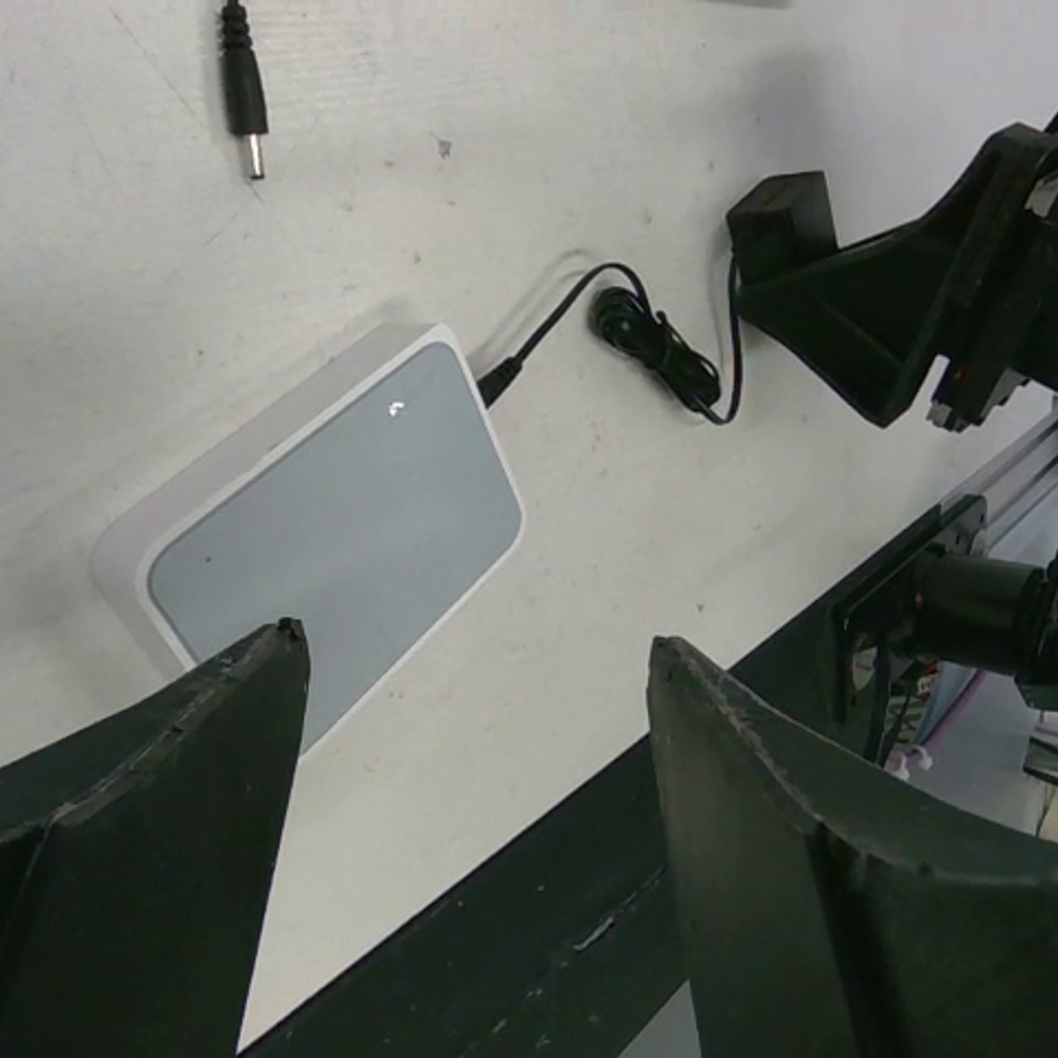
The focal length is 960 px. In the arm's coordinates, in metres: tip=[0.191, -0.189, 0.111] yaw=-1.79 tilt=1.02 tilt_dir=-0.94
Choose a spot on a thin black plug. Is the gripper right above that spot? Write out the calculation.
Thin black plug: at (247, 122)
Going straight down, the gripper lands at: (189, 563)
Error right in the picture ≈ 0.024 m
Error up in the picture ≈ 0.096 m
Picture right, in the arm's axes = (cos(yaw), sin(yaw)) = (cos(-1.79), sin(-1.79)) = (-0.217, -0.976)
Picture up, in the arm's axes = (-sin(yaw), cos(yaw)) = (0.976, -0.217)
Move = error right * picture right + error up * picture up = 0.024 * (-0.217, -0.976) + 0.096 * (0.976, -0.217) = (0.088, -0.044) m
New position = tip + move = (0.191, -0.189) + (0.088, -0.044) = (0.279, -0.233) m
Length of the move = sqrt(0.088^2 + (-0.044)^2) = 0.098 m
Lined up (within 0.02 m)? 0.098 >= 0.02, so no
